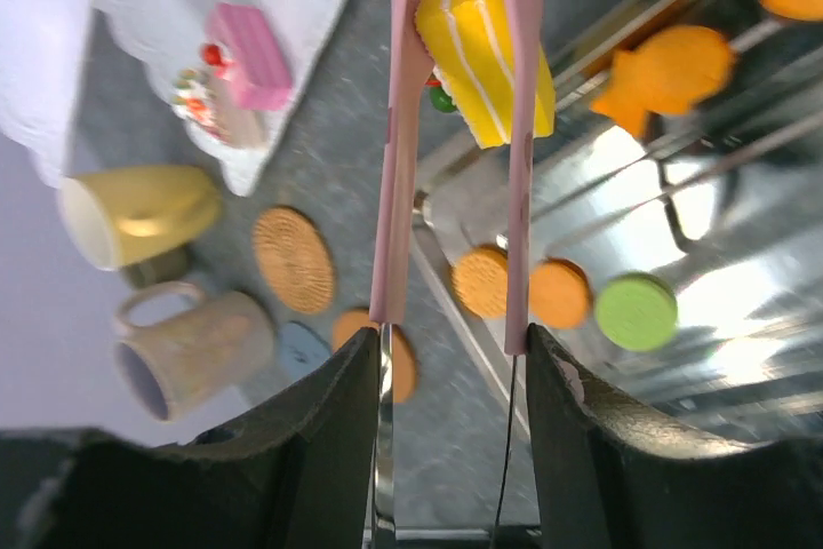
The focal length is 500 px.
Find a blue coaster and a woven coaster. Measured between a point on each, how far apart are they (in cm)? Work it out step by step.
Blue coaster: pixel (304, 351), depth ≈ 48.4 cm
Woven coaster: pixel (295, 263), depth ≈ 43.0 cm
Gap in the image plane ≈ 8.5 cm
Depth gap = 48.4 - 43.0 = 5.4 cm
Distance = sqrt(gap in the image plane^2 + depth gap^2) = sqrt(8.5^2 + 5.4^2) = 10.1 cm
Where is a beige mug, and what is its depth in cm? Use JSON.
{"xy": [183, 357], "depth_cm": 42.4}
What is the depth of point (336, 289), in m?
0.423
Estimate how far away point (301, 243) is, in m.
0.417
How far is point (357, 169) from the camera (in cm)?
35.9
